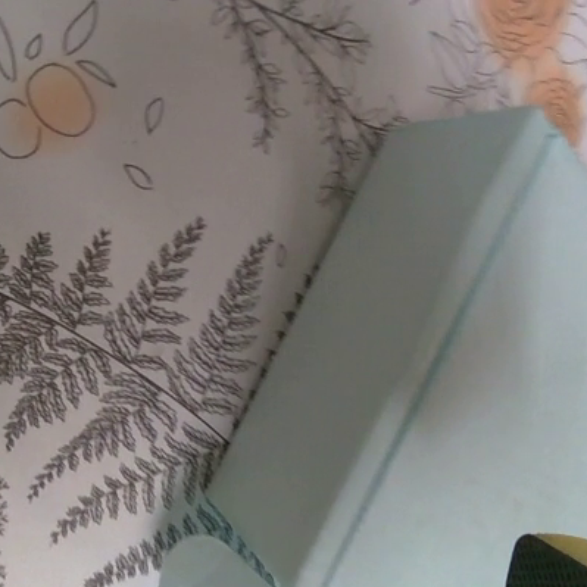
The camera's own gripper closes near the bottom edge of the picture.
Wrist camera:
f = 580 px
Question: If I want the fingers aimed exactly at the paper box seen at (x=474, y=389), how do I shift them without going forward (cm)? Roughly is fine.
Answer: right: 5 centimetres, up: 2 centimetres

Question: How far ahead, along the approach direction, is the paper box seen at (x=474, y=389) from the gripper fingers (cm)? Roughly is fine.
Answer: 3 centimetres

